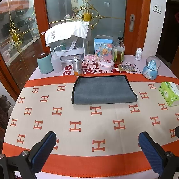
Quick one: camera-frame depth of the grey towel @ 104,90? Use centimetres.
approx. 47.9 cm
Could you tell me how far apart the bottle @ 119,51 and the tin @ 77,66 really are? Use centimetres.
approx. 30.2 cm
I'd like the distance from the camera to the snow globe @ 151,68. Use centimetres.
approx. 51.0 cm
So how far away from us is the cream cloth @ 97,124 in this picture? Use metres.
approx. 0.385 m
